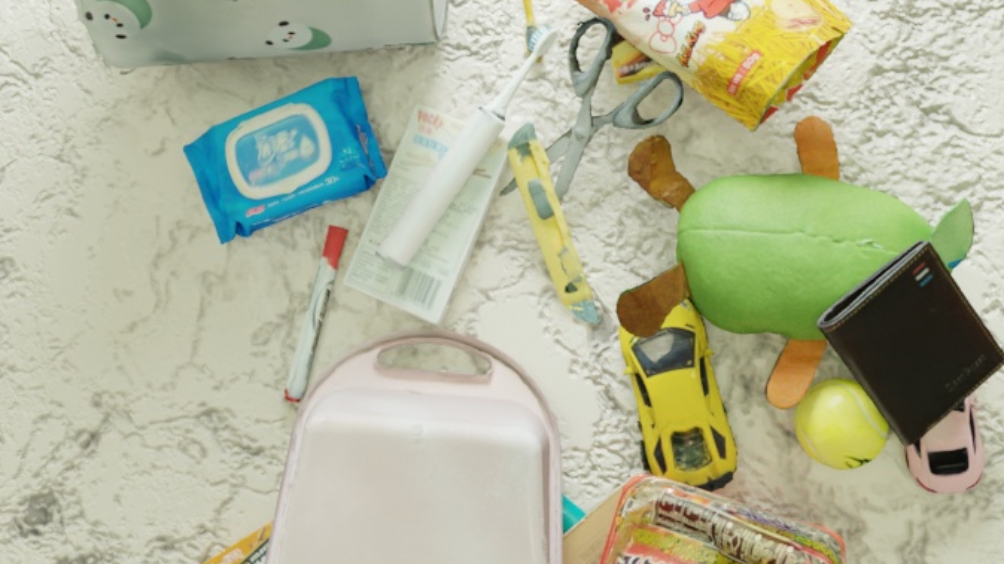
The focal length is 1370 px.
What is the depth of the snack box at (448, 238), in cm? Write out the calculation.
Edge pixels: (465, 117), (387, 304)
Real span across the view: about 16.0 cm
Apparent span = sqrt((465 - 387)^2 + (304 - 117)^2) = 203 px
Distance = focal length * real span / apparent span = 1370 * 16.0 / 203 = 108.0 cm
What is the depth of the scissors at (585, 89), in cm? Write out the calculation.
Edge pixels: (554, 184), (684, 88)
Real span across the view: about 12.2 cm
Apparent span = sqrt((684 - 554)^2 + (184 - 88)^2) = 162 px
Distance = focal length * real span / apparent span = 1370 * 12.2 / 162 = 103.2 cm
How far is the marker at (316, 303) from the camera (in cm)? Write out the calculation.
Edge pixels: (338, 226), (292, 402)
Real span across the view: about 14.6 cm
Apparent span = sqrt((338 - 292)^2 + (402 - 226)^2) = 182 px
Distance = focal length * real span / apparent span = 1370 * 14.6 / 182 = 109.9 cm
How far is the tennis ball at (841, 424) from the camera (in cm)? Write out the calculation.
Edge pixels: (793, 425), (888, 425)
Real span across the view: about 6.9 cm
Apparent span = 888 - 793 = 95 px
Distance = focal length * real span / apparent span = 1370 * 6.9 / 95 = 99.5 cm
